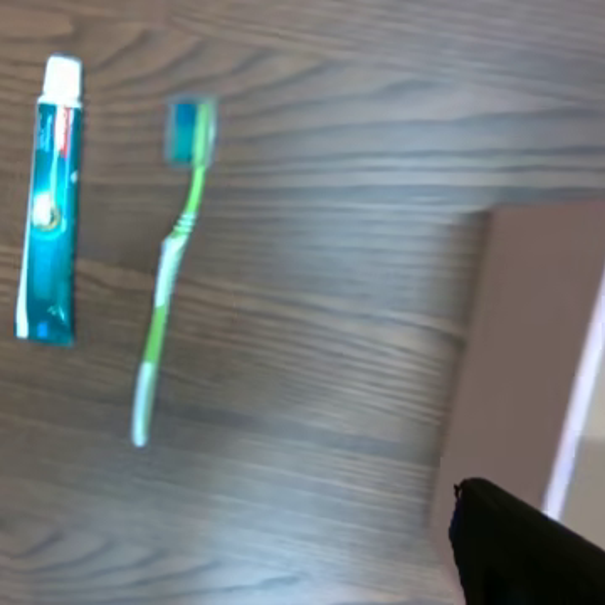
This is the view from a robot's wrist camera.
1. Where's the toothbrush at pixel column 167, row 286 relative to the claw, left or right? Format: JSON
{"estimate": "left"}
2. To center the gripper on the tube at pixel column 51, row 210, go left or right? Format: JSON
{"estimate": "left"}
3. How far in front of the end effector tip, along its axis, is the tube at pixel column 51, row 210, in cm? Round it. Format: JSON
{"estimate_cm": 20}
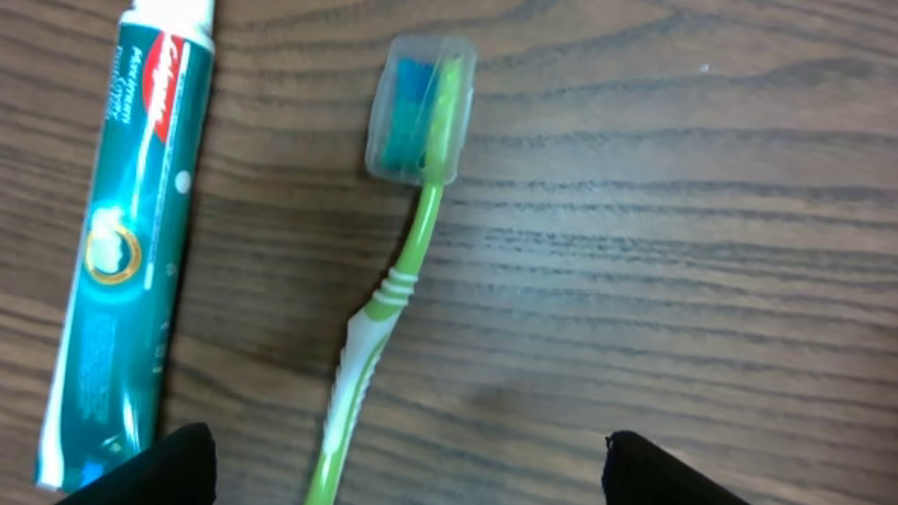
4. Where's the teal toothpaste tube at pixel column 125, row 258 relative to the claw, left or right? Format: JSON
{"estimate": "left"}
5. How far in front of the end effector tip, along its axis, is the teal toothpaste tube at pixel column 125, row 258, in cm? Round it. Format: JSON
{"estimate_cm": 4}
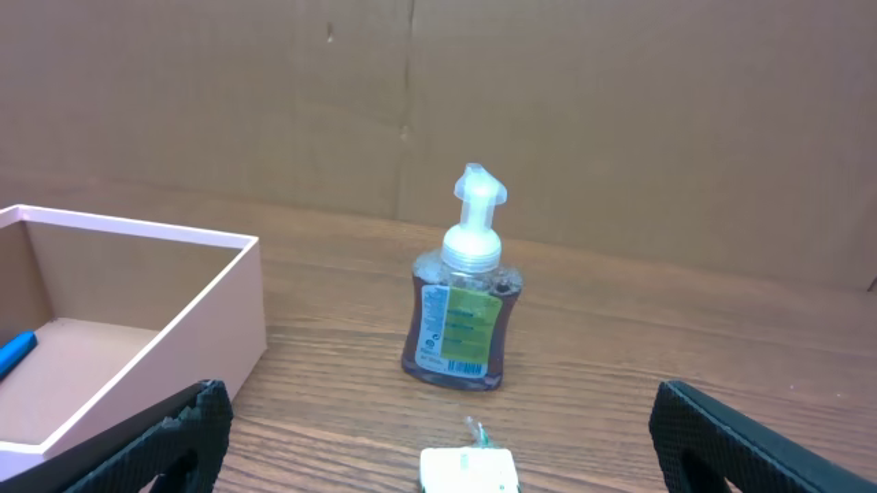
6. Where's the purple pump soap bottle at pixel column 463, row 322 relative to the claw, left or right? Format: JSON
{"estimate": "right"}
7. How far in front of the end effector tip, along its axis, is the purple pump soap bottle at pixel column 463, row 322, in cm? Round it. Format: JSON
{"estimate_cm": 20}
